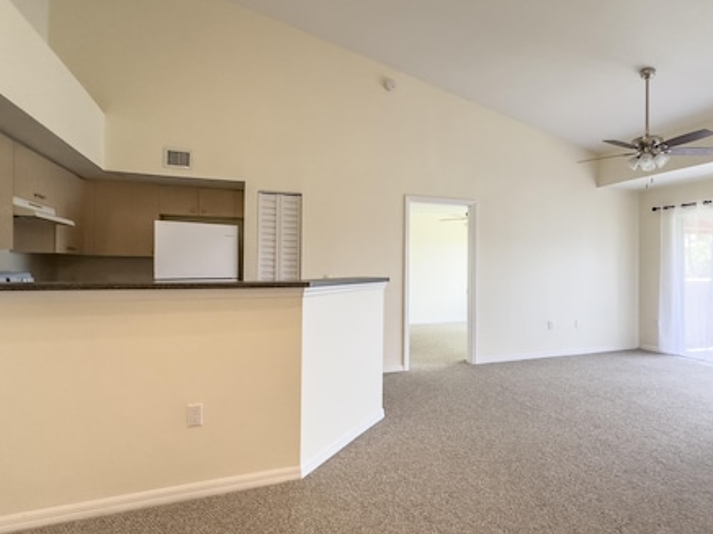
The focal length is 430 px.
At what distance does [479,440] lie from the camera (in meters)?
2.92

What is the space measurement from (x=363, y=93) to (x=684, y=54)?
3.09 m

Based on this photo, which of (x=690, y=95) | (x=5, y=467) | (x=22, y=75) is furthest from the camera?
(x=690, y=95)

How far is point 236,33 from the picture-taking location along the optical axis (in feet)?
14.5

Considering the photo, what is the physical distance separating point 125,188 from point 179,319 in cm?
286

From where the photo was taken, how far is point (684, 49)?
131 inches

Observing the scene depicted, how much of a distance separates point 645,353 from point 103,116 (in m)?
7.08

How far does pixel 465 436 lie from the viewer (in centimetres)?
299

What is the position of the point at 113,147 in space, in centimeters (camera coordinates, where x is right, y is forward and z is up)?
(-217, 419, 109)

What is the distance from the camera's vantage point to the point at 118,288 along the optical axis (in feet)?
7.32

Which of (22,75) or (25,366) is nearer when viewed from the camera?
(25,366)

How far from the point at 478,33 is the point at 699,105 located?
255cm

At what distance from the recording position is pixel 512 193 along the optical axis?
215 inches

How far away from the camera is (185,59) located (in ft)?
14.2

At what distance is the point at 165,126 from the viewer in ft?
14.0

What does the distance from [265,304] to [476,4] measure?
9.71 ft

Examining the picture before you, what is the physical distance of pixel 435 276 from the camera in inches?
381

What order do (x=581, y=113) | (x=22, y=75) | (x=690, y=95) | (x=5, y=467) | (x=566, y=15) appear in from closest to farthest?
1. (x=5, y=467)
2. (x=22, y=75)
3. (x=566, y=15)
4. (x=690, y=95)
5. (x=581, y=113)

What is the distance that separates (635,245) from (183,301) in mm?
6391

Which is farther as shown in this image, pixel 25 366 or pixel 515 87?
pixel 515 87

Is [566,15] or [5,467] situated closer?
[5,467]

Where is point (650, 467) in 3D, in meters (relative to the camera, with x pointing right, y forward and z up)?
(1.79, 2.39, -1.23)

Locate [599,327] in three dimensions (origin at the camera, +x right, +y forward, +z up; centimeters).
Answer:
(362, 591, -90)
